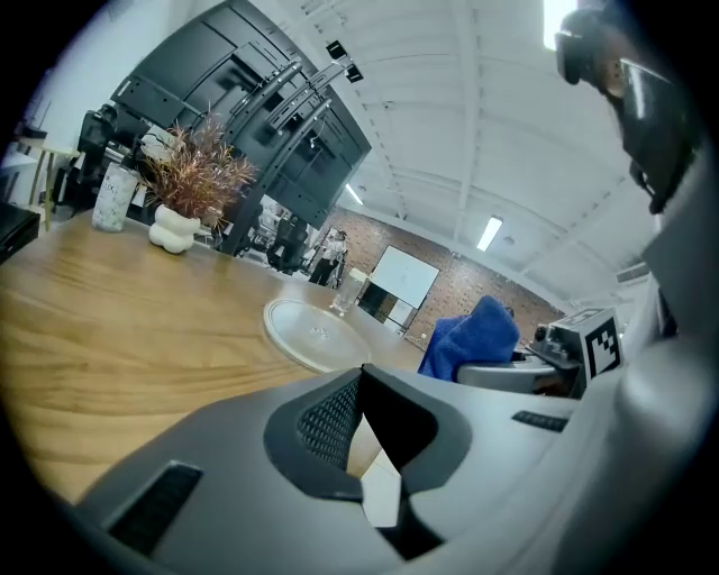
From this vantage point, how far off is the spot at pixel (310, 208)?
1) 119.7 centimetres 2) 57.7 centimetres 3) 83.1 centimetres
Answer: 3
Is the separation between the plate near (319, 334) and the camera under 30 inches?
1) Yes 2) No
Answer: 1
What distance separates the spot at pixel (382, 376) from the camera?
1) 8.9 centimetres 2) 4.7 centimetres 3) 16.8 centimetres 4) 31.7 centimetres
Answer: 1
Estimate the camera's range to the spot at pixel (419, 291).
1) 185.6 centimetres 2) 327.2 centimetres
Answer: 2
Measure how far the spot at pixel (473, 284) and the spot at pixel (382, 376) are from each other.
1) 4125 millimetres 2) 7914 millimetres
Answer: 1
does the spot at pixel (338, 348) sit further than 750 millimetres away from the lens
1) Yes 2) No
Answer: 2
